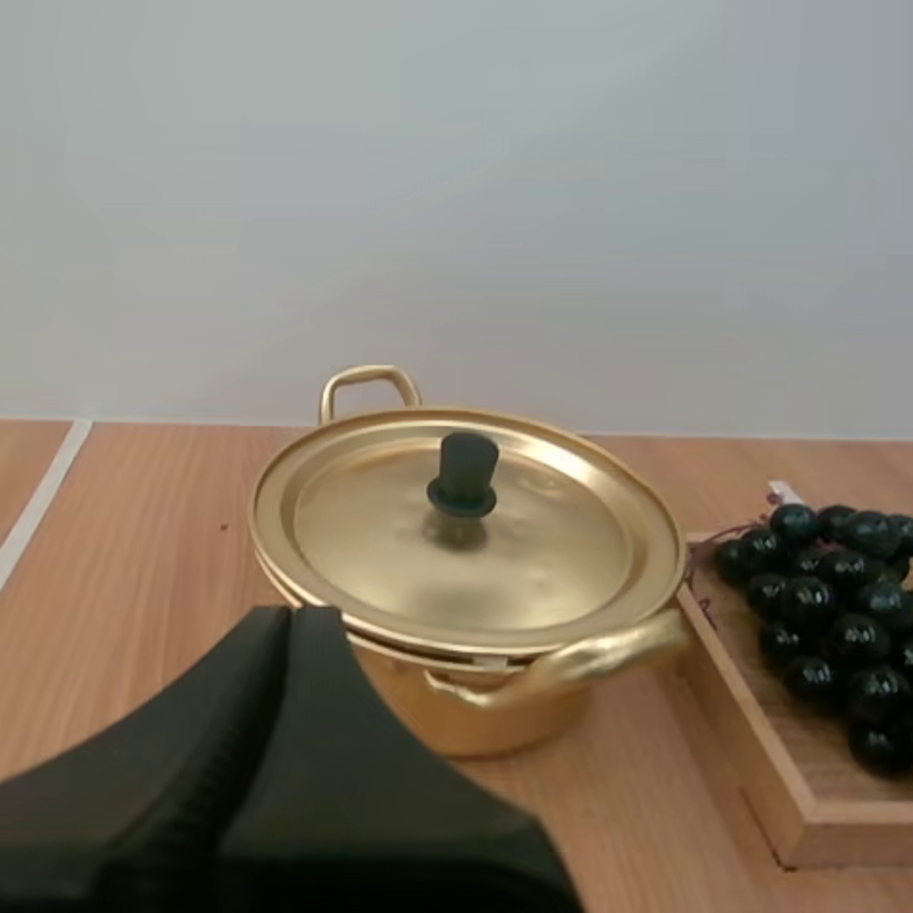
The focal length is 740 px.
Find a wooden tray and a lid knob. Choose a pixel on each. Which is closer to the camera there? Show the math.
Wooden tray: pixel (824, 813), depth ≈ 24.6 cm
Lid knob: pixel (461, 493), depth ≈ 29.8 cm
Compare the depths: 24.6 < 29.8
Closer: wooden tray
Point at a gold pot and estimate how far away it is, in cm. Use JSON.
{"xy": [499, 562], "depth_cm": 29.0}
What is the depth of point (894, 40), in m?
0.402
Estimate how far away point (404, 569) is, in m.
0.285
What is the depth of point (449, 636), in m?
0.248
